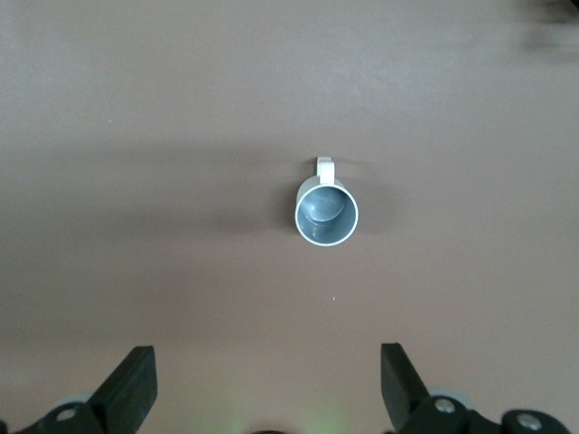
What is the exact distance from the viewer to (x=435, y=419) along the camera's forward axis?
9.8 cm

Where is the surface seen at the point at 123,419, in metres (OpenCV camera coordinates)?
(-0.053, 0.065, 0.123)

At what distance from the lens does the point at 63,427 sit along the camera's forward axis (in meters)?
0.099

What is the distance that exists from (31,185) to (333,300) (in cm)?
50.5

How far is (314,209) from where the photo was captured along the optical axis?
1.901 ft

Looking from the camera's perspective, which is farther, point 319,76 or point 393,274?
point 393,274

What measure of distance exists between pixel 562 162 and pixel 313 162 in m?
0.368

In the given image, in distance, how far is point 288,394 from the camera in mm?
681

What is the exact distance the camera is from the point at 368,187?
0.574 m

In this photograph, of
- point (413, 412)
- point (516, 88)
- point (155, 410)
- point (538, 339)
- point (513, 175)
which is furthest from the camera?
point (155, 410)

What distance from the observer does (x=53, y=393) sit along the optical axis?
0.693m

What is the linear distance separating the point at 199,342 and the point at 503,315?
509 mm

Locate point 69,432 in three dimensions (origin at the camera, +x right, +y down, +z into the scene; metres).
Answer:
(-0.055, 0.054, 0.098)

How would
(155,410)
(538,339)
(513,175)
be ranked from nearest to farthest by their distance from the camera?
1. (513,175)
2. (538,339)
3. (155,410)

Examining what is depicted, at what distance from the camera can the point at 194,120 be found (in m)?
0.554

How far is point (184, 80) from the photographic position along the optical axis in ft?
1.767

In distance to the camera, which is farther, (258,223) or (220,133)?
(258,223)

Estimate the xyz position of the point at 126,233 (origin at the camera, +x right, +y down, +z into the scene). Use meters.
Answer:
(-0.256, 0.026, 0.605)

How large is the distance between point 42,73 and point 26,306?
0.380 meters

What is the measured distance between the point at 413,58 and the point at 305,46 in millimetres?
150

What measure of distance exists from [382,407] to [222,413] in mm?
287

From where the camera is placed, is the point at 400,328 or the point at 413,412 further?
the point at 400,328

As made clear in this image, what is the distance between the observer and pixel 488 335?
638mm
